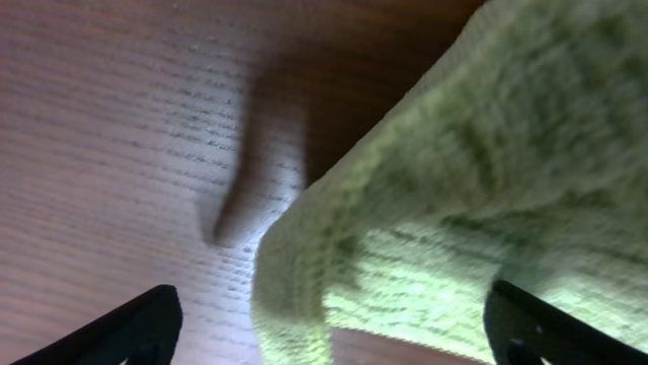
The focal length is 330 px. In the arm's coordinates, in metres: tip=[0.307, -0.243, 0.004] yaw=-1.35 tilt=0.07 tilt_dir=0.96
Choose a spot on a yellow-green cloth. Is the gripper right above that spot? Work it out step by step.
Yellow-green cloth: at (487, 189)
Where the gripper would land: (324, 284)
Offset right in the image ≈ 0.043 m
Offset up in the image ≈ 0.033 m
Image right, in the arm's axes = (cos(yaw), sin(yaw)) = (cos(-1.35), sin(-1.35)) = (0.219, -0.976)
Image up, in the arm's axes = (-sin(yaw), cos(yaw)) = (0.976, 0.219)
Move = offset right * image right + offset up * image up = 0.043 * (0.219, -0.976) + 0.033 * (0.976, 0.219) = (0.042, -0.035) m
Target = tip + move = (0.307, -0.243) + (0.042, -0.035) = (0.349, -0.278) m
Length of the move = sqrt(0.042^2 + (-0.035)^2) = 0.055 m
Lined up (within 0.02 m)? 0.055 >= 0.02, so no
